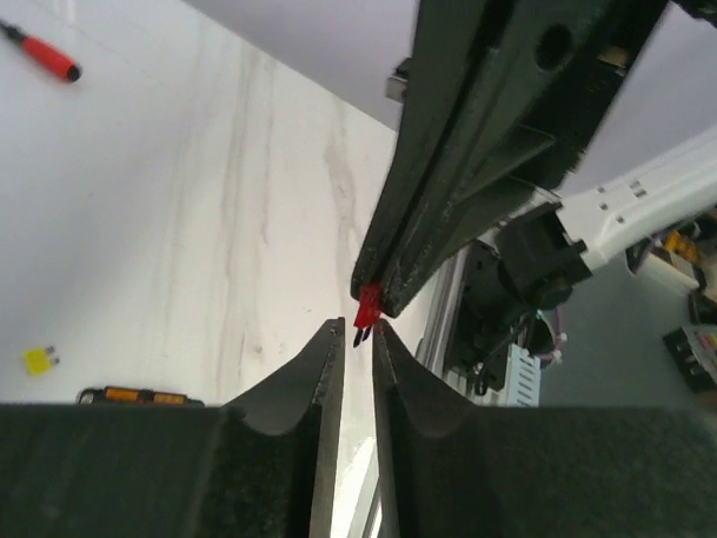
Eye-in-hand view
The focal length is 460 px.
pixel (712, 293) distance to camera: 772mm
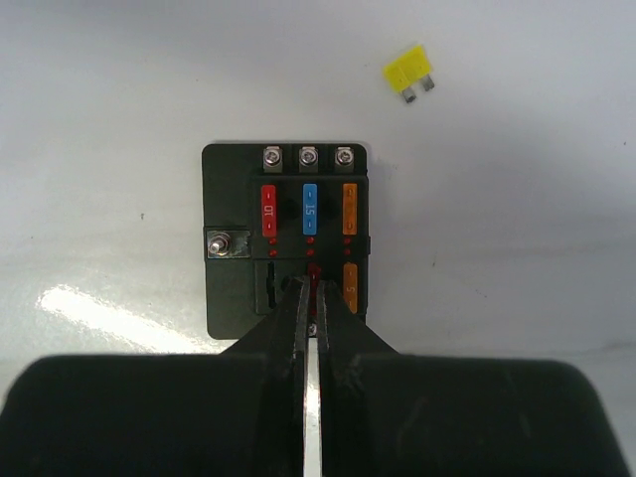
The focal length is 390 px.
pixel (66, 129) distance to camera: 166mm
